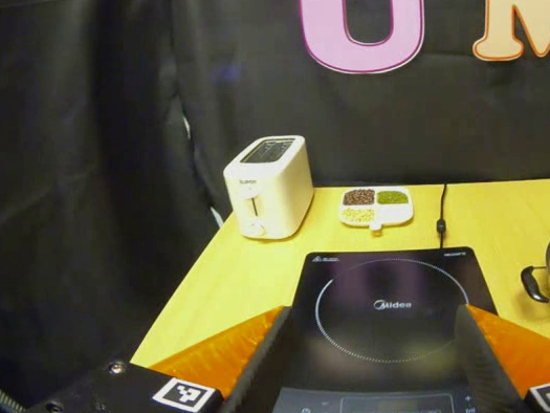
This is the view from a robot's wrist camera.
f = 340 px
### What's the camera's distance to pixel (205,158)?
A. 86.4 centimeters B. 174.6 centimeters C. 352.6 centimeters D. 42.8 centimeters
A. 86.4 centimeters

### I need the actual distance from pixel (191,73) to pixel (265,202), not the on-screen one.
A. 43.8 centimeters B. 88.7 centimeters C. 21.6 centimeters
A. 43.8 centimeters

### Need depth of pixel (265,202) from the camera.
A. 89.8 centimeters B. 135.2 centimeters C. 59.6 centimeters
C. 59.6 centimeters

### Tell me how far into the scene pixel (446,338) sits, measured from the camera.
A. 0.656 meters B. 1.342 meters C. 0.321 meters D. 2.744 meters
C. 0.321 meters

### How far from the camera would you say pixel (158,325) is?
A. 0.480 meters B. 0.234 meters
A. 0.480 meters

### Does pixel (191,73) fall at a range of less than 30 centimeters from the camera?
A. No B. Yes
A. No

